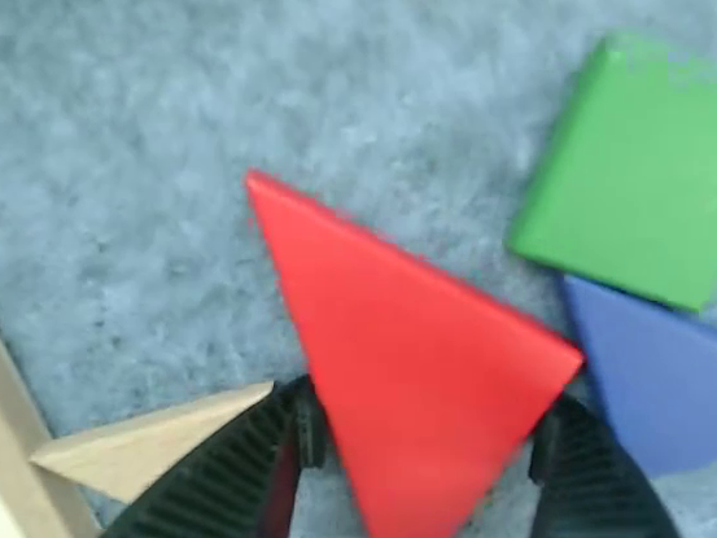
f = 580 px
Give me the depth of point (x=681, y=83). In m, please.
around 0.083 m
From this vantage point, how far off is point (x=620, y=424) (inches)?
around 4.1 in
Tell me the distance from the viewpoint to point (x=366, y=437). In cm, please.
around 10.5 cm
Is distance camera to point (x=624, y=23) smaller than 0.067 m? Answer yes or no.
no
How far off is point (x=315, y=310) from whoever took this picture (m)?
around 0.101 m
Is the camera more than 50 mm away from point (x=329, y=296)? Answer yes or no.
yes
